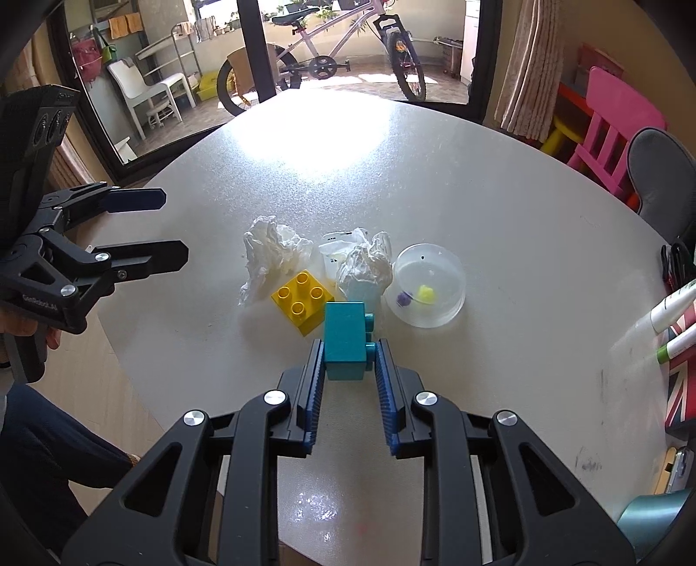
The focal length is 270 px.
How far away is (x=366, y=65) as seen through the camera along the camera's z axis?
6.285ft

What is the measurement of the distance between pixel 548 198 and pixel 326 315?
0.300 meters

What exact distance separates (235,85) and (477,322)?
1.672 meters

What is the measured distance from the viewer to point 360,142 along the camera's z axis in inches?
12.18

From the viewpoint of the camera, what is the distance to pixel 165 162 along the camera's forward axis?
1143 mm

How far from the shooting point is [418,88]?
50.74 inches

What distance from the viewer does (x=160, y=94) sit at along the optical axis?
5.087 feet

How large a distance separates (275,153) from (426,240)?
0.754ft

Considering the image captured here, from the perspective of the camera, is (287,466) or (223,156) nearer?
(287,466)

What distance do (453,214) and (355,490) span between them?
0.775 feet

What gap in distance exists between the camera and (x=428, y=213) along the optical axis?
234 mm

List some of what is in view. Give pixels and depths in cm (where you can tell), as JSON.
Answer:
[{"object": "teal brick", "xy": [346, 336], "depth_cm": 12.0}, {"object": "yellow brick", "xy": [303, 300], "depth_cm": 17.4}, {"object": "small printed white packet", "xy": [332, 254], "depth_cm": 20.6}, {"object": "clear shallow dish", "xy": [429, 286]}]

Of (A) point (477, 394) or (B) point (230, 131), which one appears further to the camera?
(B) point (230, 131)

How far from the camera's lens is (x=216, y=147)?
1.149ft

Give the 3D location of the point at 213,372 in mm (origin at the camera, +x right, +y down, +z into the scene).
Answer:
(-98, 65, 169)

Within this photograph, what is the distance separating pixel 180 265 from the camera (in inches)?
4.77

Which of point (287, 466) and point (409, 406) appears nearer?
point (409, 406)

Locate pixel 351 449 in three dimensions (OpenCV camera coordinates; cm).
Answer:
(0.2, 10.1, 13.9)
